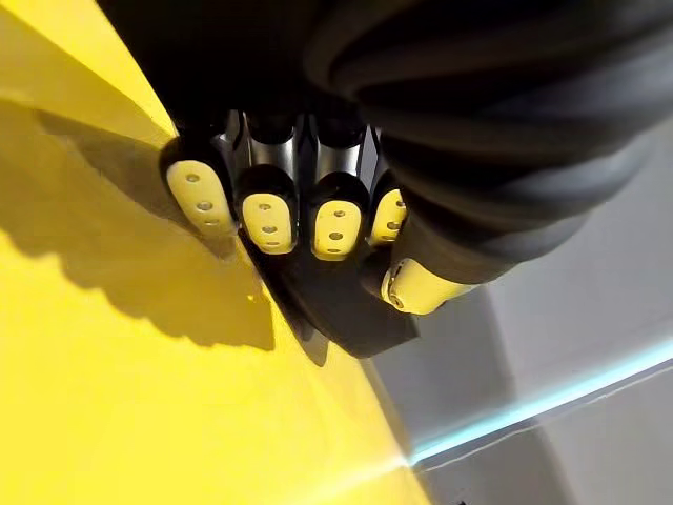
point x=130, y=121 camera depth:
88 millimeters
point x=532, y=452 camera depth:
771 millimeters
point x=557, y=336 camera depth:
748 millimeters
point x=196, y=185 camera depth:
84 millimeters
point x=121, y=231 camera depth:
62 millimeters
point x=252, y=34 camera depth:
60 millimeters
